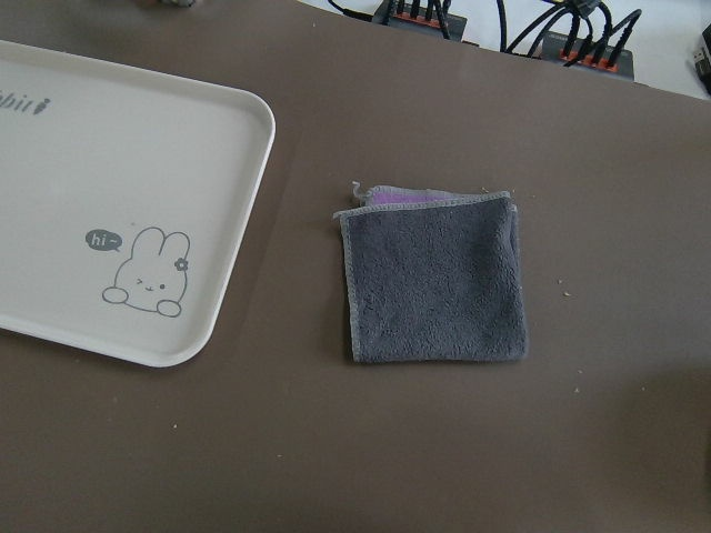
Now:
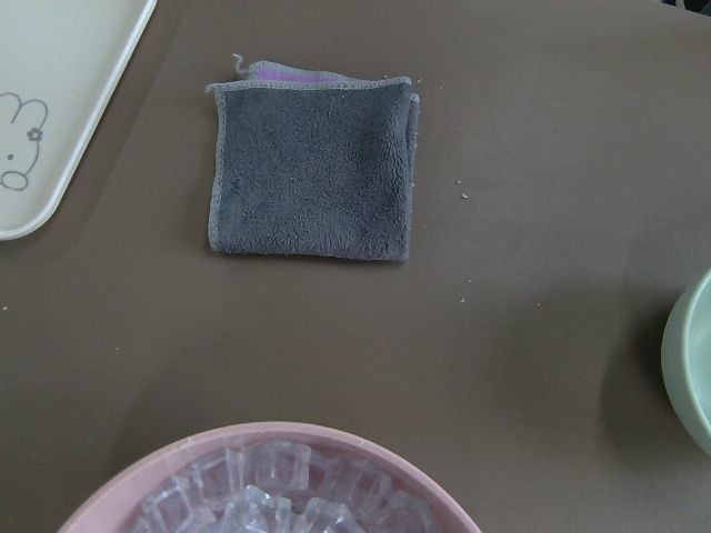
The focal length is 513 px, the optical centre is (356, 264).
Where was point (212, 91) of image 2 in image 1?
[338, 217]
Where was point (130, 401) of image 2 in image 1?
[297, 505]
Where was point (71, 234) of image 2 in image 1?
[225, 354]
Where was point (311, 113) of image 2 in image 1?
[426, 230]
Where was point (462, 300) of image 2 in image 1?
[578, 391]
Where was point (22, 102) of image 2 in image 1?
[166, 235]
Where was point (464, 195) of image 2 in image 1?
[566, 294]
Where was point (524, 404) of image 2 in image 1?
[644, 483]
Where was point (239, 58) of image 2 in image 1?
[357, 184]
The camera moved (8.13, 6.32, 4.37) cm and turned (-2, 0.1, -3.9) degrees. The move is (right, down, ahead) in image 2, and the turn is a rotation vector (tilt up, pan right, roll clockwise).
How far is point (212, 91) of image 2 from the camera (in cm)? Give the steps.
Same point in image 1: (338, 217)
Lens distortion: small
Corrected for the turn = (338, 217) rotated by (2, -0.1, 3.9) degrees = (341, 198)
Disparity in x = 341 - 212 = 129 px
Pixels from centre = 341 - 356 = -15 px
Depth = (focal length · move right - pixels from centre · move ahead) / disparity = (513 · 8.13 - (-15) · 4.37) / 129 = (4170.69 - (-65.55)) / 129 = 4236.24 / 129 = 32.8 cm
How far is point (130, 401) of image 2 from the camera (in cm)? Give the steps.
Same point in image 1: (297, 505)
Lens distortion: small
Corrected for the turn = (297, 505) rotated by (2, -0.1, 3.9) degrees = (282, 479)
Disparity in x = 282 - 130 = 152 px
Pixels from centre = 282 - 356 = -74 px
Depth = (focal length · move right - pixels from centre · move ahead) / disparity = (513 · 8.13 - (-74) · 4.37) / 152 = (4170.69 - (-323.38)) / 152 = 4494.07 / 152 = 29.6 cm
